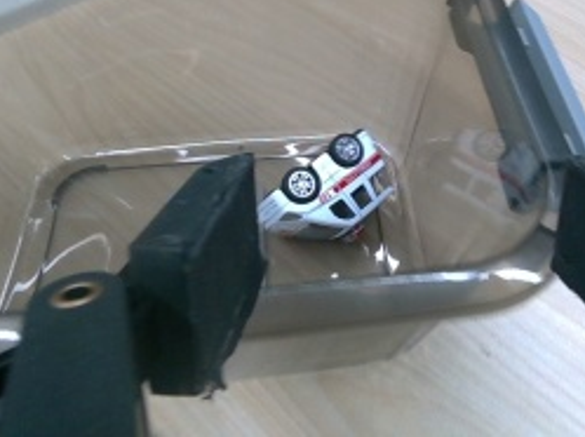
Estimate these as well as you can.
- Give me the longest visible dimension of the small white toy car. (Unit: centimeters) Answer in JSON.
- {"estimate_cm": 5.9}
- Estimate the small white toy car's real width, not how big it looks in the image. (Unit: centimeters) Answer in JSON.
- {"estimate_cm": 3.6}
